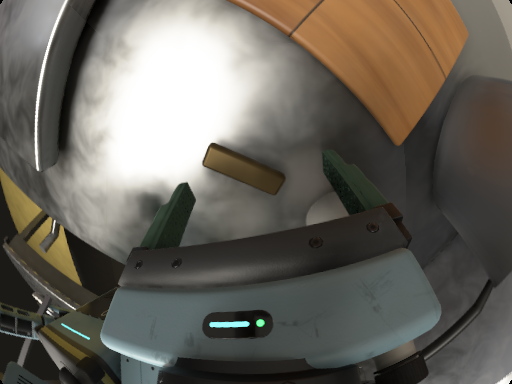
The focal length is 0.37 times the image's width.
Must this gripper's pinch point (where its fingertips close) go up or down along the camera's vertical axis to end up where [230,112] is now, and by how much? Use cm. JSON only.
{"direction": "up", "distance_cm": 5.8}

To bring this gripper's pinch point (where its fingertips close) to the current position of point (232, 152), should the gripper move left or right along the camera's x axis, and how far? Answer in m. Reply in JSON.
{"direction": "left", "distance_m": 0.020}

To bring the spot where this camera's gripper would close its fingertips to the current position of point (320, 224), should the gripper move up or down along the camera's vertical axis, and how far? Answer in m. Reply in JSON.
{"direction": "down", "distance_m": 0.024}

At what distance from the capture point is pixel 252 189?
0.655ft

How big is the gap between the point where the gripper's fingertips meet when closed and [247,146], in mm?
39

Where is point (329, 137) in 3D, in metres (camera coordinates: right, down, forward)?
(0.072, -0.053, 0.172)

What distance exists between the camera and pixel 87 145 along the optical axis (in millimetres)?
161

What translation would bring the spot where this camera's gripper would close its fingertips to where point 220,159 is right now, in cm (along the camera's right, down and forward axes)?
(-3.1, -1.7, 1.5)

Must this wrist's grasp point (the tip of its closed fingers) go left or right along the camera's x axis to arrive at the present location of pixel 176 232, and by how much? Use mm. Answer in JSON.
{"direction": "left", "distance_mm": 53}

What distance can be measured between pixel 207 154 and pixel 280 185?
7.5 cm

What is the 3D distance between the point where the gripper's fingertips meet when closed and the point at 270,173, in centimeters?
2.9

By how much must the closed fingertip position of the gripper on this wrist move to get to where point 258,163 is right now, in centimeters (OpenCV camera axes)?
(0.3, -1.4, 2.4)

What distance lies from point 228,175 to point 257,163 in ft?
0.096

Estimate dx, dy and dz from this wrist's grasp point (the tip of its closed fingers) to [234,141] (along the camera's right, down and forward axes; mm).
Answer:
(-19, -34, 20)

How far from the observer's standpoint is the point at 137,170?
18.3 centimetres

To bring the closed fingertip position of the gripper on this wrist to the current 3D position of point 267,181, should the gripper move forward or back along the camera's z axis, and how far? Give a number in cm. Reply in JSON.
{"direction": "forward", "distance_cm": 2.8}

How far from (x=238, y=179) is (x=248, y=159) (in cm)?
2.1

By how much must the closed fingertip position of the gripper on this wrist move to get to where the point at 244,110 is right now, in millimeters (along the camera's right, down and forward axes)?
(-9, -59, 6)

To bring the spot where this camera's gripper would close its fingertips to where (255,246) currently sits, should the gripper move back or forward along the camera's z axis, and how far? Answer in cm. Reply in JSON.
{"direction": "back", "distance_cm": 8.9}

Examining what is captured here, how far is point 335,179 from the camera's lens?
119mm
